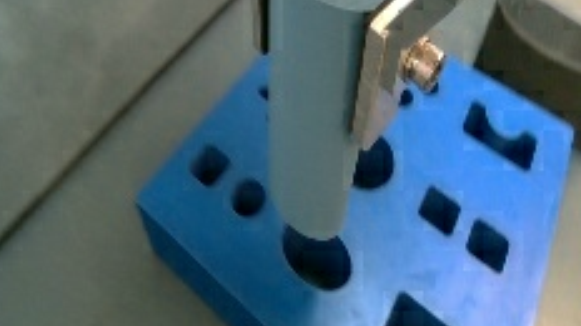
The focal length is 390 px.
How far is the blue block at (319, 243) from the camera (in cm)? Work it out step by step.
True size ≈ 24.9 cm
Endpoints: (139, 204), (538, 291)
Size in pixels = √((538 − 139)² + (291 − 204)²) = 408 px
Depth = focal length × true size ÷ size in pixels = 390 × 24.9 ÷ 408 = 23.8 cm
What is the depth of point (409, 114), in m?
0.299
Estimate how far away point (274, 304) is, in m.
0.222
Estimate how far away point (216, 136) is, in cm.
27.9
